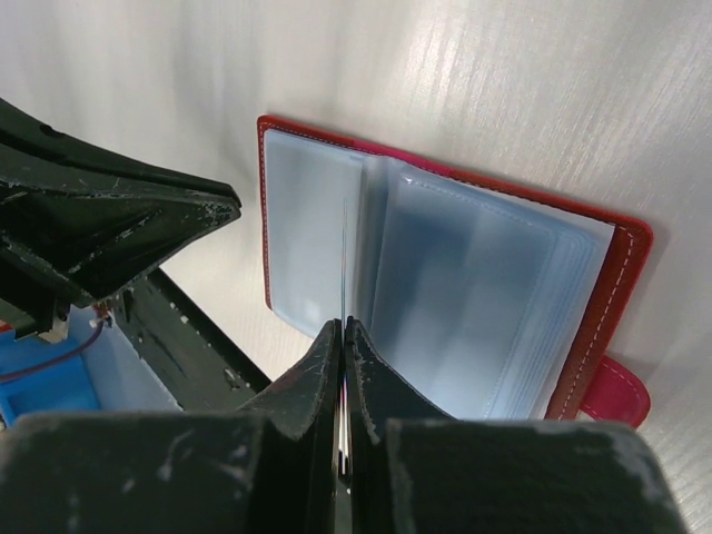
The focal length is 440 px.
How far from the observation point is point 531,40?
11.3 cm

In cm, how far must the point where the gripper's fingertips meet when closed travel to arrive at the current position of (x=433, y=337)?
3.5

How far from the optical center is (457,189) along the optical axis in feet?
0.441

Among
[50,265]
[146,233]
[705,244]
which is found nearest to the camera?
[705,244]

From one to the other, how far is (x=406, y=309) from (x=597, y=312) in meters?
0.065

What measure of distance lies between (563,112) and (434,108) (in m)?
0.040

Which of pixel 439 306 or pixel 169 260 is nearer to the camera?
pixel 439 306

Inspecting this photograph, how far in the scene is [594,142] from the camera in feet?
0.364

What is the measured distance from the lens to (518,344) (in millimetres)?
139

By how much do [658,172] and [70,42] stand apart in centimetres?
39.4

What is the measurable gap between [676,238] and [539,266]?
3.3 centimetres

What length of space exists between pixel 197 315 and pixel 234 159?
0.494 feet

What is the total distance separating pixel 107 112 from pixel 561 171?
0.327m

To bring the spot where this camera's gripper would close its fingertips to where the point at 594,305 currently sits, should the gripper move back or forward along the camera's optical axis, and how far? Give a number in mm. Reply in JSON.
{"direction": "back", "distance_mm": 27}

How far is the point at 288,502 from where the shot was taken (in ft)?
0.138

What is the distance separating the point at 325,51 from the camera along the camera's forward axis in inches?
6.35

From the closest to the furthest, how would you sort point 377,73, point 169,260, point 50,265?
point 377,73 < point 50,265 < point 169,260

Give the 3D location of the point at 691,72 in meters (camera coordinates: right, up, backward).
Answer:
(0.073, 0.043, -0.094)

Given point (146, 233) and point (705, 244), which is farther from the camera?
point (146, 233)

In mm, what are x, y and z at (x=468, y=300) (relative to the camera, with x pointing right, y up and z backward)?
(38, -10, -145)

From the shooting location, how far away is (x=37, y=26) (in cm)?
36.4

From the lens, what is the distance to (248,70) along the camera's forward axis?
19.5 cm

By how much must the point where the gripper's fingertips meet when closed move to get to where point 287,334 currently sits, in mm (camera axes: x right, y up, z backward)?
(-35, -16, -97)

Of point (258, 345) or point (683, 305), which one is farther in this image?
point (258, 345)

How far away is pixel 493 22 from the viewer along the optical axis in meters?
0.118

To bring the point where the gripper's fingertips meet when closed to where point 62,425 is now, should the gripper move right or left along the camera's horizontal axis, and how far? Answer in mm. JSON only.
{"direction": "left", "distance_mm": 19}

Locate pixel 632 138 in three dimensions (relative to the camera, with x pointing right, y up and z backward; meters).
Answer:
(0.067, 0.032, -0.105)
